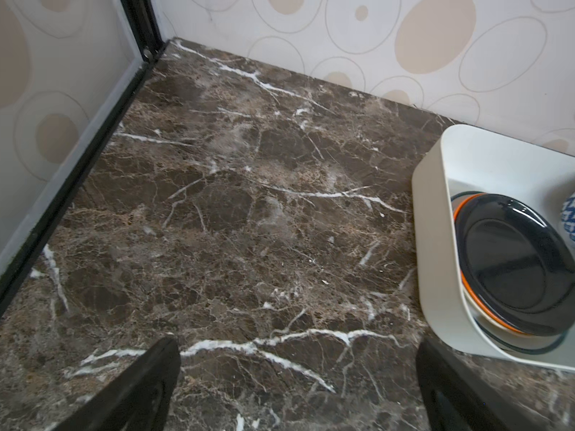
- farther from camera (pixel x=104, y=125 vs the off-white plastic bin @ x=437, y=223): pixel x=104, y=125
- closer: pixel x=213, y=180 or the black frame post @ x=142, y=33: pixel x=213, y=180
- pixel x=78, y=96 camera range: 33.0 cm
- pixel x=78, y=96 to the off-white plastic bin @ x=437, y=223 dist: 47.3 cm
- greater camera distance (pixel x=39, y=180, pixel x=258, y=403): pixel x=39, y=180
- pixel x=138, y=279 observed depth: 24.9 cm
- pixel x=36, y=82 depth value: 27.7 cm
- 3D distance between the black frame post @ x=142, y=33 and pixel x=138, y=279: 37.3 cm
